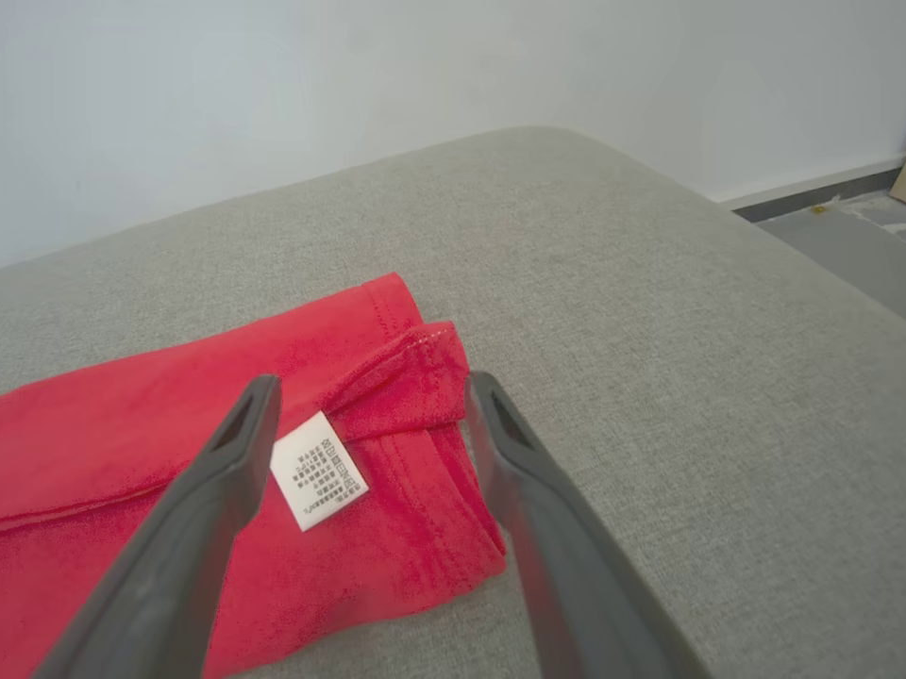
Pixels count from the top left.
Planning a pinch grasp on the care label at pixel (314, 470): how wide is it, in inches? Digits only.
1.0

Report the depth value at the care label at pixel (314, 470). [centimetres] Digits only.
15.4

